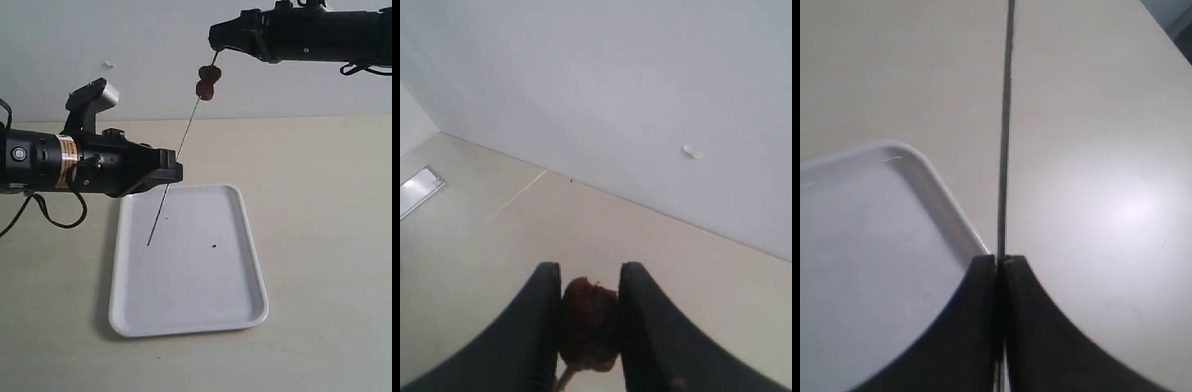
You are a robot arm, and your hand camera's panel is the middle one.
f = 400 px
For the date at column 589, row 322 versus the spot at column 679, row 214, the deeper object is the spot at column 679, row 214.
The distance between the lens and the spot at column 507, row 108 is seventy-five centimetres.
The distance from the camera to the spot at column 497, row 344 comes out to eight centimetres.
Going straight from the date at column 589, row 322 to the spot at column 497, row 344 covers four centimetres.
